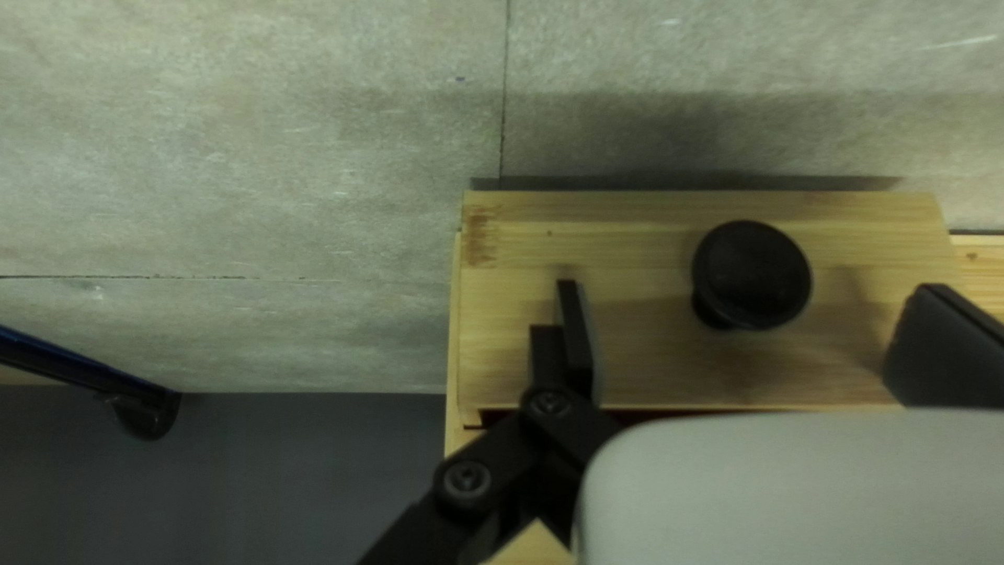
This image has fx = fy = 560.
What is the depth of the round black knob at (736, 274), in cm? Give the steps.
Actual size ≈ 3.2 cm
Opposite edges: (692, 274), (811, 274)
Size in pixels = 811 − 692 = 119 px
Distance = focal length × actual size / size in pixels = 560 × 3.2 / 119 = 15.1 cm
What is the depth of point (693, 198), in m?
0.180
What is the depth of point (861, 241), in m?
0.176
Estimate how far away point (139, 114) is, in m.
0.161
